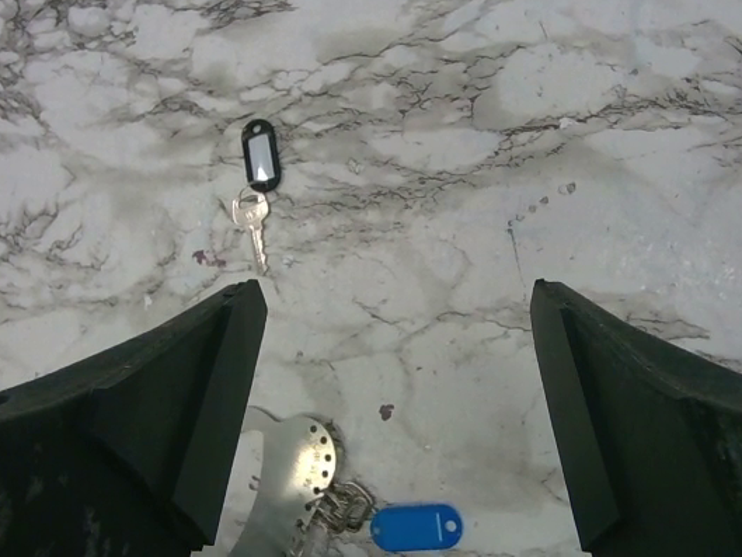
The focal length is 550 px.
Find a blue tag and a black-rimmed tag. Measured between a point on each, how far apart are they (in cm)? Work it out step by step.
Blue tag: at (428, 525), depth ≈ 28.4 cm
Black-rimmed tag: at (260, 142), depth ≈ 34.3 cm
Gap in the image plane ≈ 23.2 cm
Depth gap = 34.3 - 28.4 = 5.9 cm
Distance = sqrt(gap in the image plane^2 + depth gap^2) = sqrt(23.2^2 + 5.9^2) = 23.9 cm
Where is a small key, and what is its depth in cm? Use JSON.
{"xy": [250, 209], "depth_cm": 34.1}
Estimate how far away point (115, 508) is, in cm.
7.8
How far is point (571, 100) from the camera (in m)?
0.302
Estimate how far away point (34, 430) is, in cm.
6.2
